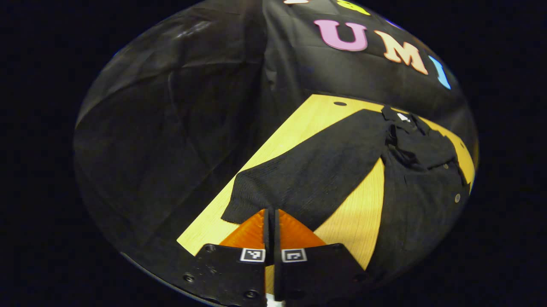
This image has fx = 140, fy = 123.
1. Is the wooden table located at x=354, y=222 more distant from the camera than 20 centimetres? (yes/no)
no
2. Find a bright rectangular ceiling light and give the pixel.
bright rectangular ceiling light not found
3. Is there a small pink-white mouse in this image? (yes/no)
no
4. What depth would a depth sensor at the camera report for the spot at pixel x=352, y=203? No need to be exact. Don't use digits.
thirteen centimetres
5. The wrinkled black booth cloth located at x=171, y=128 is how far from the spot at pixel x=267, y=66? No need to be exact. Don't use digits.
sixty-six centimetres
